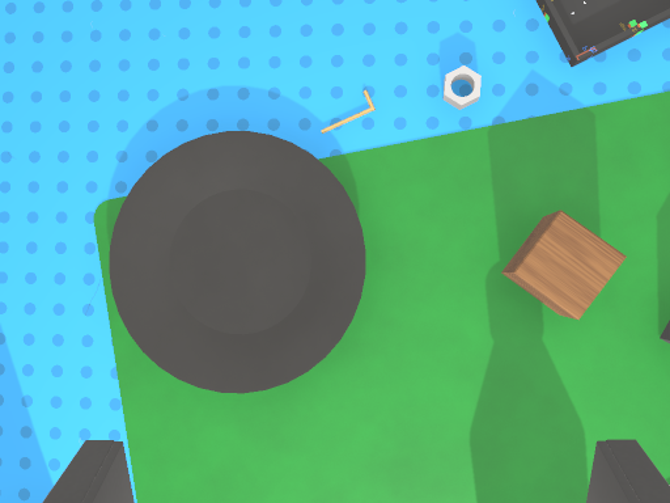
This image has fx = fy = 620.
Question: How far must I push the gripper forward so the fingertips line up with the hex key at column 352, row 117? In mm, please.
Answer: 384 mm.

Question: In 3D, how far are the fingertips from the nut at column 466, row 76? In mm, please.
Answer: 394 mm.

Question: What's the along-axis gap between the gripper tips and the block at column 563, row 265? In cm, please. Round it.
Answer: 28 cm.

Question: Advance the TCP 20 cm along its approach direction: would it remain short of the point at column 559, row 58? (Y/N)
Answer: Y.

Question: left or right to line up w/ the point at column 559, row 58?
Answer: Right.

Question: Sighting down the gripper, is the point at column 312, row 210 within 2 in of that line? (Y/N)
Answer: N.

